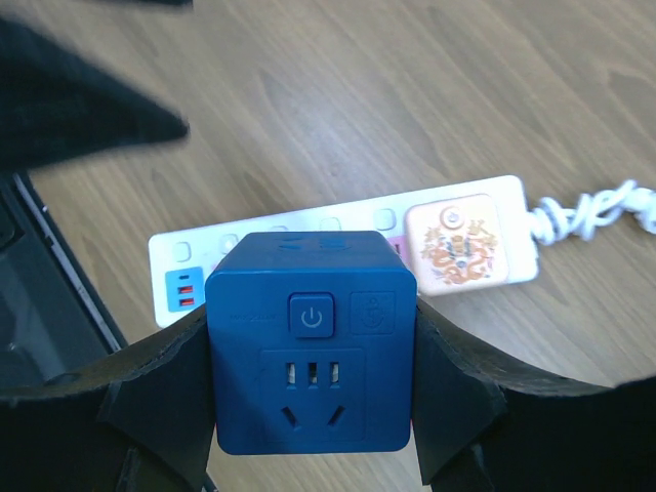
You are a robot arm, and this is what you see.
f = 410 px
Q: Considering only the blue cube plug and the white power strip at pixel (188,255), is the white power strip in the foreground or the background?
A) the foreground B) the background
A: B
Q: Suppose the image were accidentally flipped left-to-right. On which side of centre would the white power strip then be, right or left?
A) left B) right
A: B
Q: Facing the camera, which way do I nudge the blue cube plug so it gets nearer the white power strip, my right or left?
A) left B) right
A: B
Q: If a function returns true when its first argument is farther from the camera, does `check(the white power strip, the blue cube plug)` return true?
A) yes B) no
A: A
